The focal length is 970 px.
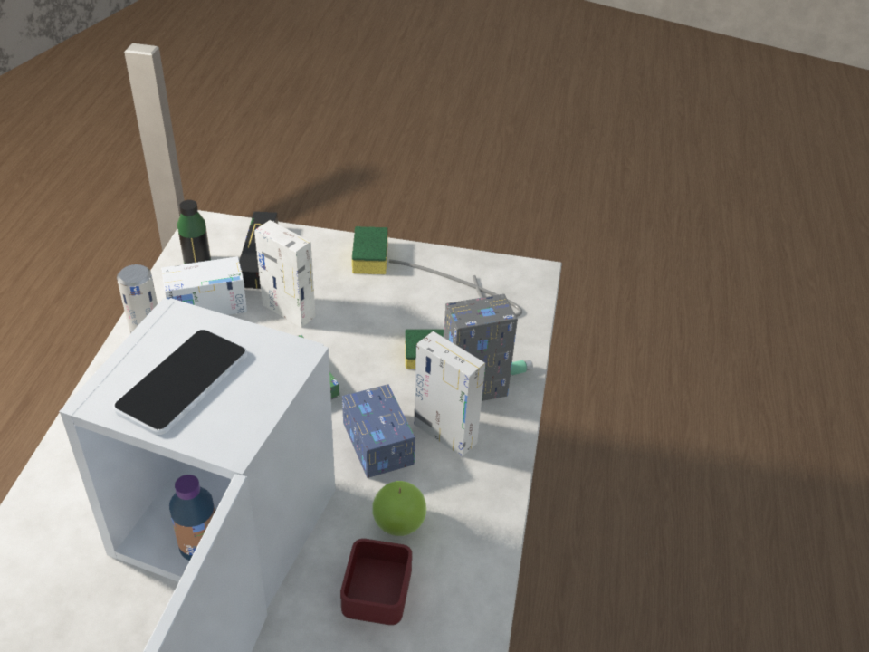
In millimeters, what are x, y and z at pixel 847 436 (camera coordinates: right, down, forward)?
(1056, 281, 2469)

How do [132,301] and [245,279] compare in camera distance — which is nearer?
[132,301]

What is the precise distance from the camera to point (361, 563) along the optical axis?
1303 millimetres

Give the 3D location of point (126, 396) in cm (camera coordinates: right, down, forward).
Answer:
(-35.7, 8.1, 111.9)

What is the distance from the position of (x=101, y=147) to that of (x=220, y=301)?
1.943m

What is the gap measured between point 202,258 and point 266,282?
16.7 centimetres

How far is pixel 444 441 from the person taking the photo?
146.2 centimetres

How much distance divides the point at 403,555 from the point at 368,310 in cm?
52.2

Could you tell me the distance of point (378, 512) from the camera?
51.52 inches

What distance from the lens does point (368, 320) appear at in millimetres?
1668

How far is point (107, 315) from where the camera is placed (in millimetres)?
2696

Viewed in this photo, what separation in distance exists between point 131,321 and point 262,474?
1.878 ft

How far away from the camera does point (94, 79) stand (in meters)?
3.665

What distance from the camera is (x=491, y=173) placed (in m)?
3.296

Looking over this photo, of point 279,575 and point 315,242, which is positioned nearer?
point 279,575

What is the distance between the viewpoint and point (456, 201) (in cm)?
316.6
